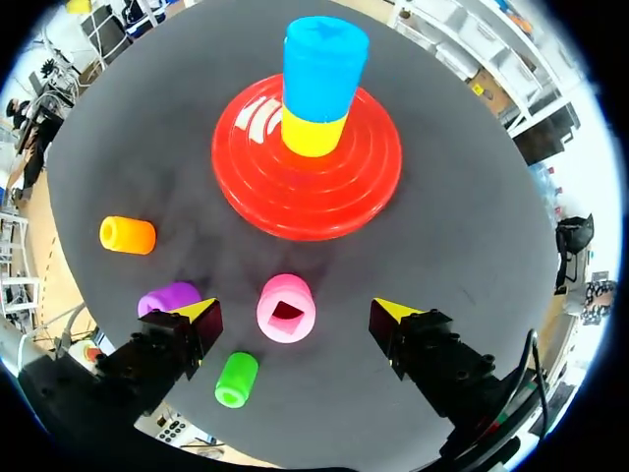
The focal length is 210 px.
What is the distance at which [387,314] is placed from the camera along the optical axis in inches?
3.38

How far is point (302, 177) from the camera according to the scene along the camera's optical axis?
15.3 centimetres

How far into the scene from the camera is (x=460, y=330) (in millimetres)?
165

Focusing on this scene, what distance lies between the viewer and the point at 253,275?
16.5 cm

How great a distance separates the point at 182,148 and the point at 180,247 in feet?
0.326

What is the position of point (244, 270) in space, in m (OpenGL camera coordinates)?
(-0.048, -0.034, -0.165)

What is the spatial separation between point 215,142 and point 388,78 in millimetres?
222

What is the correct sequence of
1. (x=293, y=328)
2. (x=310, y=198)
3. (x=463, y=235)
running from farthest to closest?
(x=463, y=235) > (x=310, y=198) > (x=293, y=328)

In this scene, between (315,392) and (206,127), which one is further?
(206,127)

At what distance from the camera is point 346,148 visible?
0.519 feet

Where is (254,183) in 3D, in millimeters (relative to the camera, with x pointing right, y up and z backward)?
(-37, 35, -152)

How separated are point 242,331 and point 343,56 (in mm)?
200

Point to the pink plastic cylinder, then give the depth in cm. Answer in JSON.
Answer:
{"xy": [286, 310], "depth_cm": 11.2}

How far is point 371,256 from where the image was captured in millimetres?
171

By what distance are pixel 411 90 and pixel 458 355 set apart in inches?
11.04

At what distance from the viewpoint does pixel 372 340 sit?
16.2 centimetres

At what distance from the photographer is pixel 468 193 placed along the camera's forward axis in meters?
0.183

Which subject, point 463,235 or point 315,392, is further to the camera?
point 463,235
